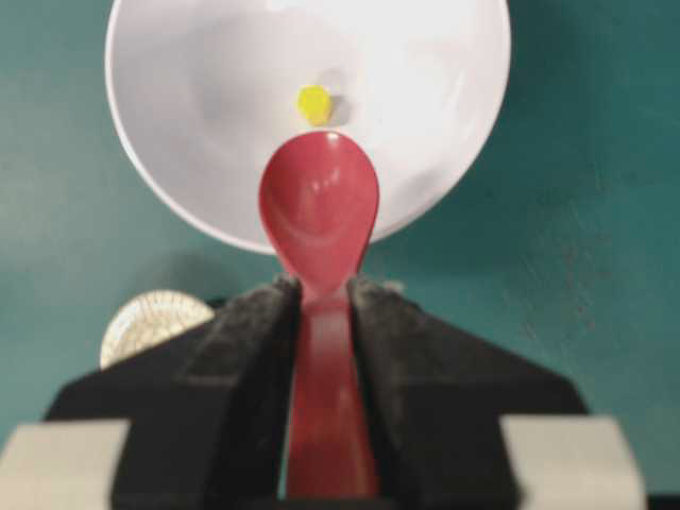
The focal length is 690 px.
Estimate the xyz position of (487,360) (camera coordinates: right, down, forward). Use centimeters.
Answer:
(2.1, 1.3, 9.5)

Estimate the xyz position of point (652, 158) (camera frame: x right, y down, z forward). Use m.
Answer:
(0.139, -0.047, 0.303)

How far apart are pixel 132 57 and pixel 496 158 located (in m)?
0.161

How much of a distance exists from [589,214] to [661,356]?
0.070m

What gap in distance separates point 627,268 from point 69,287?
26.0cm

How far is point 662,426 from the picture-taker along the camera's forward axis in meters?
0.303

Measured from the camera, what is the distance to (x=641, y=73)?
30.3 cm

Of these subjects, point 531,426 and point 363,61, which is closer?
point 531,426

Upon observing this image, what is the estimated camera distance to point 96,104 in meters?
0.331

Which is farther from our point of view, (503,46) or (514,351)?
(514,351)

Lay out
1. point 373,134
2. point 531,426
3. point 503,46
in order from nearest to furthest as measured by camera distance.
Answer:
point 531,426
point 503,46
point 373,134

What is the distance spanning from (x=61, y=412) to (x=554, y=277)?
0.263 m

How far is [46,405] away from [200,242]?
0.367ft

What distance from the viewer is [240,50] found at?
30.5 centimetres

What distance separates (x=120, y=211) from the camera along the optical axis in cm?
33.1

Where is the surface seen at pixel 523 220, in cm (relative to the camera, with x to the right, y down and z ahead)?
(8.4, -2.0, 31.0)

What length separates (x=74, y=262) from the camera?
13.17 inches

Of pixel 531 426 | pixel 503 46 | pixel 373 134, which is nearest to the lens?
pixel 531 426

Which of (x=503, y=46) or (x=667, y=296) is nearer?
(x=503, y=46)

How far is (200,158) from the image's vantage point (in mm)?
279

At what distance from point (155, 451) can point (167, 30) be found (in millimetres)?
249

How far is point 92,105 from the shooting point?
1.088 feet

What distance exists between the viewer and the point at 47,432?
75 millimetres
